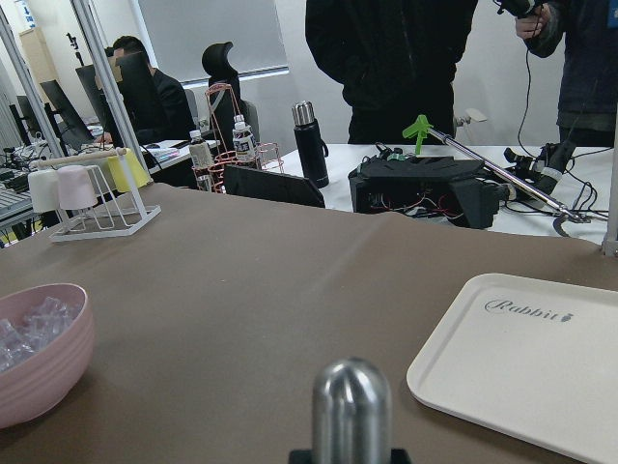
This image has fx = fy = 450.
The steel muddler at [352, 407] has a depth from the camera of 13 centimeters.
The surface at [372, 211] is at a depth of 101 centimeters.
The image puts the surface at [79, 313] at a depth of 50 centimeters.
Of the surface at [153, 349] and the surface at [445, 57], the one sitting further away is the surface at [445, 57].
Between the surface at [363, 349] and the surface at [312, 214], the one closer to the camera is the surface at [363, 349].
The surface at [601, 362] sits 41 centimeters from the camera.
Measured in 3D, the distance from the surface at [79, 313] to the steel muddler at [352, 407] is 46 centimeters.
